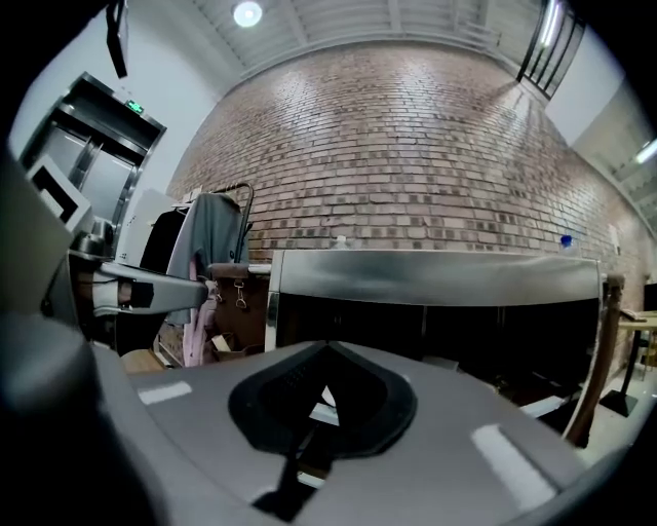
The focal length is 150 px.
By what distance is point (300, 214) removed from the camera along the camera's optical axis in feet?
2.760

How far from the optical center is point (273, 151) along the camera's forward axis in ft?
3.347

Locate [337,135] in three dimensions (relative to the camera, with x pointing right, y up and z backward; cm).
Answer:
(4.9, 86.9, -88.8)

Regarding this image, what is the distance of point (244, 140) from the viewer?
1194 mm

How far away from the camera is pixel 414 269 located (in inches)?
7.85

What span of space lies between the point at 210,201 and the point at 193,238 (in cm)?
19.3

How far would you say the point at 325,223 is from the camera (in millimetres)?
789

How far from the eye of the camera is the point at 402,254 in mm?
208

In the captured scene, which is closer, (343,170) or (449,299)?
(449,299)

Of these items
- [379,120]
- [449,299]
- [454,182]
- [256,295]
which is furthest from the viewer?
[379,120]

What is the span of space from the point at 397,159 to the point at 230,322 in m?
1.056

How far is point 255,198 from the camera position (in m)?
0.967

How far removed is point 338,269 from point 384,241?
0.528m

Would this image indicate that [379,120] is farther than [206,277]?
Yes

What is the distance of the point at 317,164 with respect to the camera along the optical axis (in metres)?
0.875

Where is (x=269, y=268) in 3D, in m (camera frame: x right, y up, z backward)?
(-0.122, -0.013, -0.300)

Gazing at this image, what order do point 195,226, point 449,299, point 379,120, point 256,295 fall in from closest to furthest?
point 449,299, point 256,295, point 195,226, point 379,120

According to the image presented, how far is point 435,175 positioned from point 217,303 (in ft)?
3.630

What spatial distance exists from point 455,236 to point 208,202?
110.7 cm

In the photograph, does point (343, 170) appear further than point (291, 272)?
Yes

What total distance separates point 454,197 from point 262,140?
151.7cm

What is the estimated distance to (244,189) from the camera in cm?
102.1

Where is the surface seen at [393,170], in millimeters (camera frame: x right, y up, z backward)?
(349, 505, -744)
